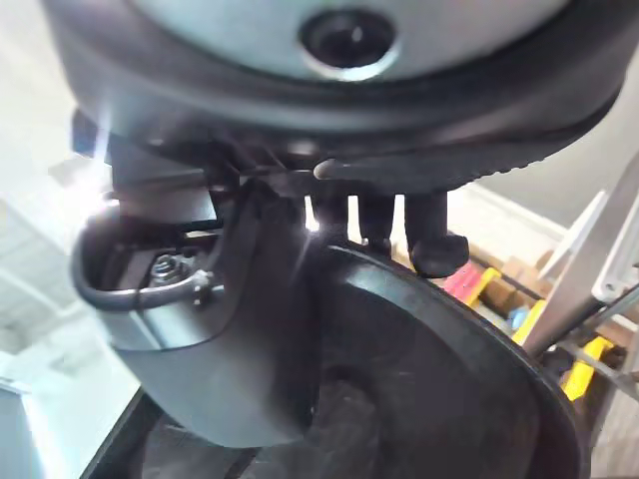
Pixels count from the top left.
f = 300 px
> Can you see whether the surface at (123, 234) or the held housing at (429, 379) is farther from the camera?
the held housing at (429, 379)
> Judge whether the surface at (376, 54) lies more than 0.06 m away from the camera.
nope
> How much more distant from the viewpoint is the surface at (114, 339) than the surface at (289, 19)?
0.027 m
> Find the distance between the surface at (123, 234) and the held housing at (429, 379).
0.127 m
